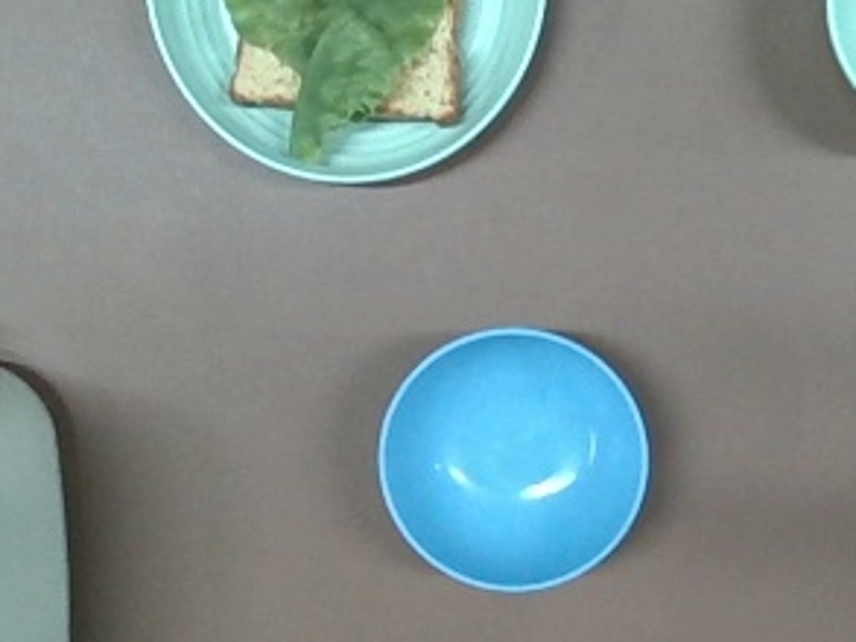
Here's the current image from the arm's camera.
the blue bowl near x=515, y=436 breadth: 13.9 centimetres
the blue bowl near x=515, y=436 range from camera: 60.7 centimetres
